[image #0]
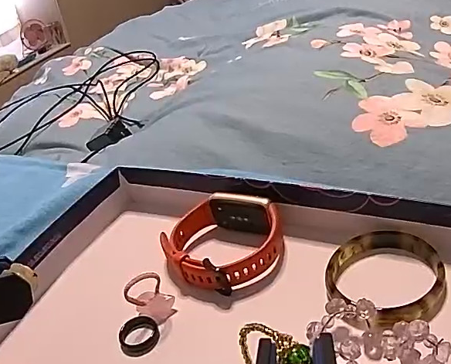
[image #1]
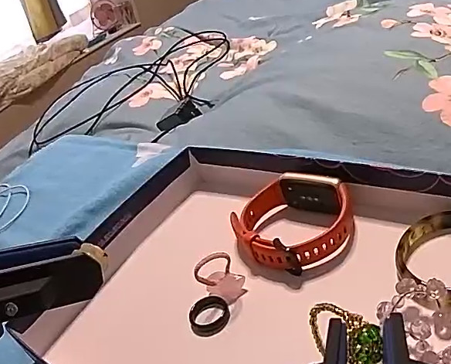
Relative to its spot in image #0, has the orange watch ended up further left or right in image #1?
Right.
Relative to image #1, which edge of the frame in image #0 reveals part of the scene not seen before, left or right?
Right.
